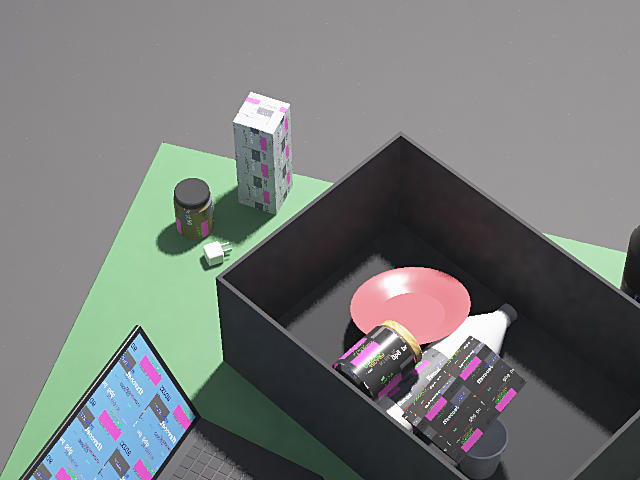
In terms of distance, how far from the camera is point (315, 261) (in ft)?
9.648

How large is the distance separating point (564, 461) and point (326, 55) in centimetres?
158.5

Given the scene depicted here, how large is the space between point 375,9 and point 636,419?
1848 mm

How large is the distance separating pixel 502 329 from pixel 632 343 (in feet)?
0.693

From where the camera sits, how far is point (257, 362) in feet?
9.245

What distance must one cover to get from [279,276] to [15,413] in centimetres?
91.8

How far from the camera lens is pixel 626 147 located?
13.030ft

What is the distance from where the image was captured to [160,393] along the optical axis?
276.6 centimetres

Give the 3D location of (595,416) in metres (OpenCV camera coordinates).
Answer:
(0.423, 0.271, 2.842)

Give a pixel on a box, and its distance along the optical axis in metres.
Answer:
[263,152], 2.976 metres

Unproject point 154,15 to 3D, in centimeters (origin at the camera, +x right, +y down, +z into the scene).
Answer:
(-37.8, -51.3, 422.8)

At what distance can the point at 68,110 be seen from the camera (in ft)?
13.300

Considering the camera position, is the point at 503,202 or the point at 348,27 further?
the point at 348,27

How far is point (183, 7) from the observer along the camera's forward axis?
424.3cm

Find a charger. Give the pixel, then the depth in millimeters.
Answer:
(215, 252), 3013 millimeters

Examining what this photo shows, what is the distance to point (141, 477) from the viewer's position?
2746mm

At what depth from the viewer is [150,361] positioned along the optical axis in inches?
108.09

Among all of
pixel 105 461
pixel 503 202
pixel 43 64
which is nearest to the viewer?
pixel 105 461

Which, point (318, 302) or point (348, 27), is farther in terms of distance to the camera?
point (348, 27)
